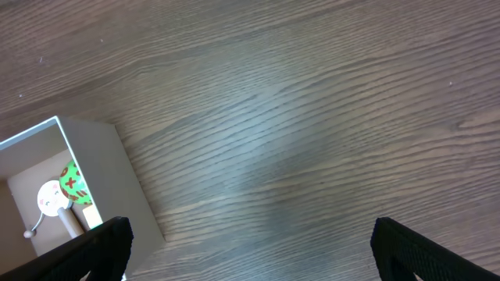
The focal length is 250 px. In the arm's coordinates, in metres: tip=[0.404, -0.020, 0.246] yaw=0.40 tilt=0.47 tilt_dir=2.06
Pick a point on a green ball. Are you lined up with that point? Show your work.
Green ball: pixel (75, 190)
Spot straight below the gripper: (257, 172)
Error right in the picture: about -0.215 m
Error up in the picture: about -0.020 m
Picture right, in the arm's axes = (cos(yaw), sin(yaw)) = (cos(0.40), sin(0.40)) = (0.921, 0.389)
Picture up, in the arm's axes = (-sin(yaw), cos(yaw)) = (-0.389, 0.921)
Move = error right * picture right + error up * picture up = -0.215 * (0.921, 0.389) + (-0.020) * (-0.389, 0.921) = (-0.190, -0.102) m
New position = tip + move = (0.404, -0.020) + (-0.190, -0.102) = (0.214, -0.122) m
Distance to move = sqrt((-0.190)^2 + (-0.102)^2) = 0.216 m
Lined up (within 0.02 m)? 0.216 >= 0.02, so no
